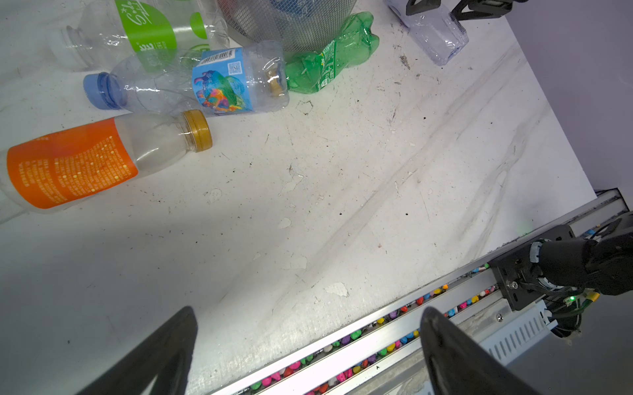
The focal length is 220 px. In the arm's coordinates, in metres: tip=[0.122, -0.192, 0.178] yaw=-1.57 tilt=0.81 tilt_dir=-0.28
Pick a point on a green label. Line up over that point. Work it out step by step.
Green label: pixel (146, 23)
Spot straight below the gripper: (266, 290)
Offset right in the image ≈ -0.135 m
Offset up in the image ≈ 0.236 m
Image right, in the arm's axes = (cos(yaw), sin(yaw)) = (cos(-1.57), sin(-1.57)) = (0.001, -1.000)
Image up, in the arm's axes = (-sin(yaw), cos(yaw)) = (1.000, 0.001)
Move = offset right * image right + offset up * image up = -0.135 * (0.001, -1.000) + 0.236 * (1.000, 0.001) = (0.236, 0.135) m
Goal = tip + move = (0.122, -0.192) + (0.236, 0.135) = (0.358, -0.057) m
Length of the move = sqrt(0.236^2 + 0.135^2) = 0.272 m
Lined up to begin with (within 0.02 m)? 0.272 >= 0.02, so no
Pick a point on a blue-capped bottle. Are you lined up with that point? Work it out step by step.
Blue-capped bottle: pixel (236, 78)
Spot straight below the gripper: (266, 290)
Offset right in the image ≈ -0.046 m
Offset up in the image ≈ 0.176 m
Image right, in the arm's axes = (cos(yaw), sin(yaw)) = (cos(-1.57), sin(-1.57)) = (0.001, -1.000)
Image up, in the arm's axes = (-sin(yaw), cos(yaw)) = (1.000, 0.001)
Move = offset right * image right + offset up * image up = -0.046 * (0.001, -1.000) + 0.176 * (1.000, 0.001) = (0.176, 0.046) m
Goal = tip + move = (0.122, -0.192) + (0.176, 0.046) = (0.298, -0.146) m
Length of the move = sqrt(0.176^2 + 0.046^2) = 0.182 m
Lined up (within 0.02 m)? 0.182 >= 0.02, so no
